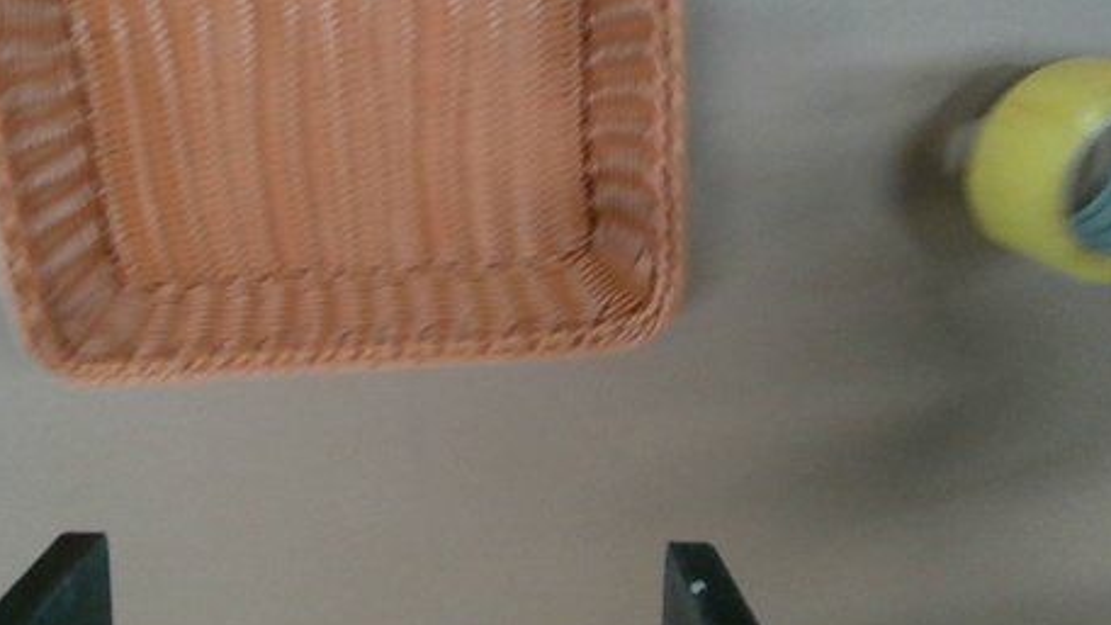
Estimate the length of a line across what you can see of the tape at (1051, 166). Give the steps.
Actual span ≈ 11.6 cm
Edges: (1089, 59), (1089, 280)
Span in pixels = 280 - 59 = 221 px
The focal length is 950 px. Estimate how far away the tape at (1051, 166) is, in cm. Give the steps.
Distance from the camera = focal length × actual span / span in pixels = 950 × 11.6 / 221 = 49.9 cm
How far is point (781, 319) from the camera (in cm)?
56.0
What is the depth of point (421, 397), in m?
0.563
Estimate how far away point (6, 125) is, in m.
0.462
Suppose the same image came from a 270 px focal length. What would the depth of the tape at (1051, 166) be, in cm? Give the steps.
Distance from the camera = focal length × actual span / span in pixels = 270 × 11.6 / 221 = 14.2 cm
